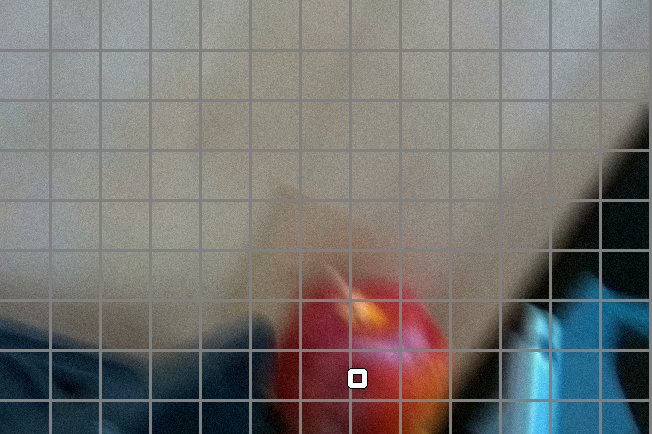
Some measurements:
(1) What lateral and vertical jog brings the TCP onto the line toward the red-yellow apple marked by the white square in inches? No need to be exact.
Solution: 1 in left, 2 in down
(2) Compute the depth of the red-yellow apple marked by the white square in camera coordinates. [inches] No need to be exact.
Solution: 7 in
